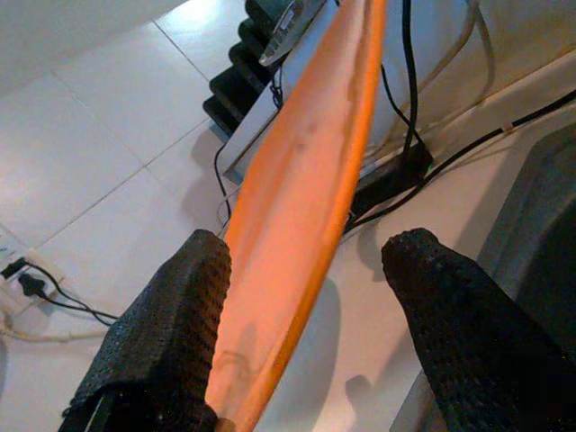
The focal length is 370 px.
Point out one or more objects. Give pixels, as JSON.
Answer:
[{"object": "plate", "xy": [306, 199]}]

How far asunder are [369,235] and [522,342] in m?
0.379

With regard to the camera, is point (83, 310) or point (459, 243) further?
point (83, 310)

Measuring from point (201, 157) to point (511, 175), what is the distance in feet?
2.267

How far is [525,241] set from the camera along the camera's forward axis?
0.231 m

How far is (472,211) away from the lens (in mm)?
304

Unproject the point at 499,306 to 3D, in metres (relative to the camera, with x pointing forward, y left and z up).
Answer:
(0.068, -0.040, -0.018)

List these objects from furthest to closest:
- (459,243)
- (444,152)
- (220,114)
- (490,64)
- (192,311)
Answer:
(220,114)
(444,152)
(490,64)
(459,243)
(192,311)

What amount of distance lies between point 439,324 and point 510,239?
0.659 ft

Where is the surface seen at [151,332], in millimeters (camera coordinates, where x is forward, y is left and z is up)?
(62, 24, -21)

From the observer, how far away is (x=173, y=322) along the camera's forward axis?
6.4 cm

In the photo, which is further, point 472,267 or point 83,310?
point 83,310

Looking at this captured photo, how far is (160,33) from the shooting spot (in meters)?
0.895

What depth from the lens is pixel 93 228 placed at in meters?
0.722

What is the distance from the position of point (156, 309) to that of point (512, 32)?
0.372m

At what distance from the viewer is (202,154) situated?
2.831 feet

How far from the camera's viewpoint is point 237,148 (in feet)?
2.504

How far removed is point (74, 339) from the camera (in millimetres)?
656
